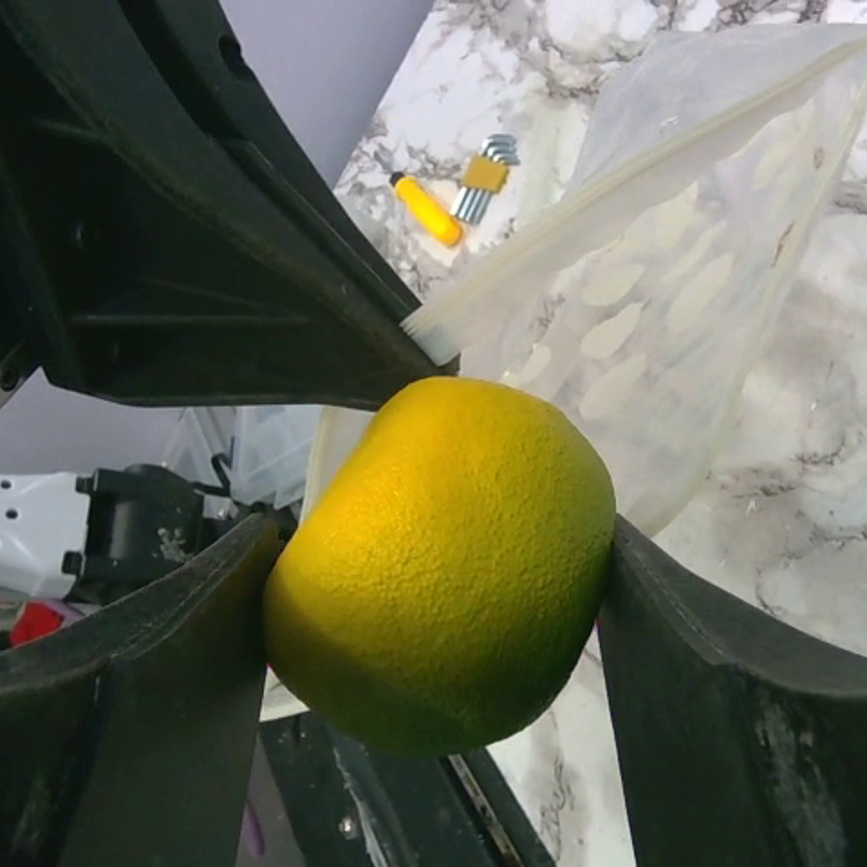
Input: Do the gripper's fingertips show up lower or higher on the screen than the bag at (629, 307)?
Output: The gripper's fingertips are lower in the image.
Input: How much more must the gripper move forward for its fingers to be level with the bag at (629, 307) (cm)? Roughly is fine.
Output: 19 cm or so.
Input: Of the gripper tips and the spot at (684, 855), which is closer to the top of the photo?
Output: The gripper tips are nearer the top of the photo than the spot at (684, 855).
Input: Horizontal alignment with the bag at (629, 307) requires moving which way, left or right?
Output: The answer is right.
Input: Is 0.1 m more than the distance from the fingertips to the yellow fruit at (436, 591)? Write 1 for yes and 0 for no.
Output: 1
